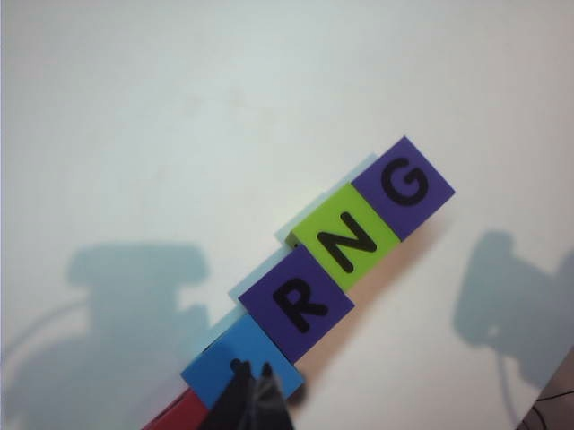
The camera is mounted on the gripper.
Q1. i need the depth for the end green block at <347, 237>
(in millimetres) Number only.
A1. 252

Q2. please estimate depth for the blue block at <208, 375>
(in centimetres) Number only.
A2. 23.0

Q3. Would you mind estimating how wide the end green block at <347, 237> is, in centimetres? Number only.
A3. 4.8

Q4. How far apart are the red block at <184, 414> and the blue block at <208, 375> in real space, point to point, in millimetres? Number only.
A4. 23

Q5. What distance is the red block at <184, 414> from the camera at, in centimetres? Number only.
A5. 22.5

